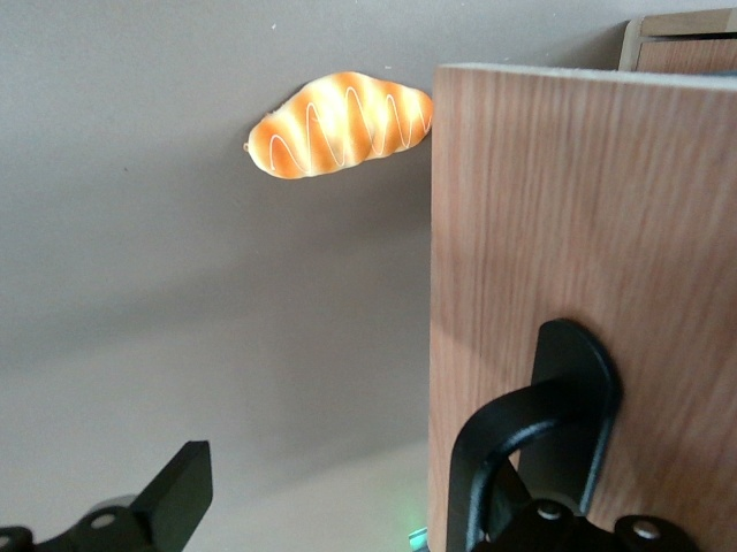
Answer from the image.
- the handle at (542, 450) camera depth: 14.4 cm.
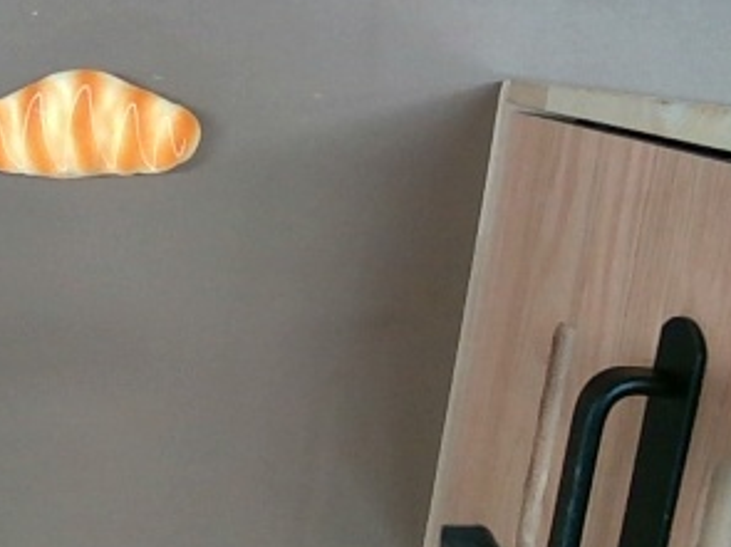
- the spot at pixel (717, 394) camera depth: 34.2 cm.
